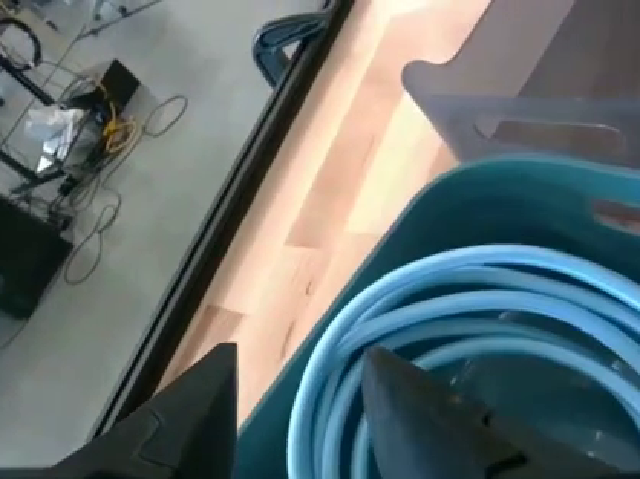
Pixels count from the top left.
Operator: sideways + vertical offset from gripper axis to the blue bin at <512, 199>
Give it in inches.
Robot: right by 3.4 / up by 0.8
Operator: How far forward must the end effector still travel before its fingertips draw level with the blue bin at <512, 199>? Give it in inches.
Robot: 3.4
